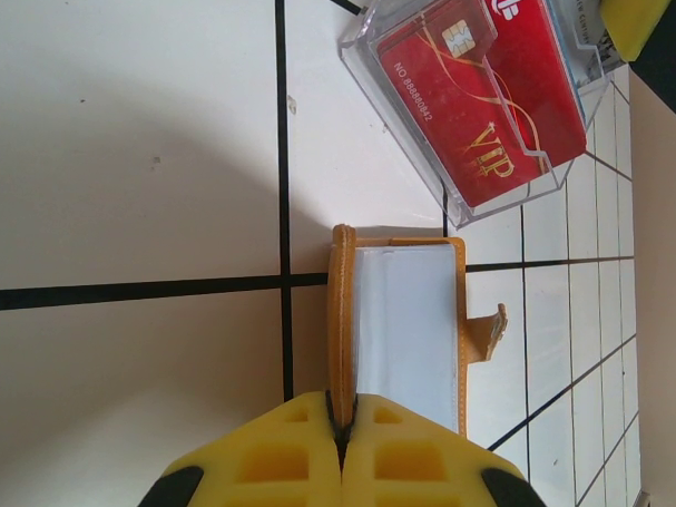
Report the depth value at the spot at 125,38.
103 millimetres
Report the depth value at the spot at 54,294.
91 millimetres
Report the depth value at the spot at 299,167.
143 millimetres
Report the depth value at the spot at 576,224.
377 millimetres
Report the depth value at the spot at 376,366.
159 millimetres
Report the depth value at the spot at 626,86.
565 millimetres
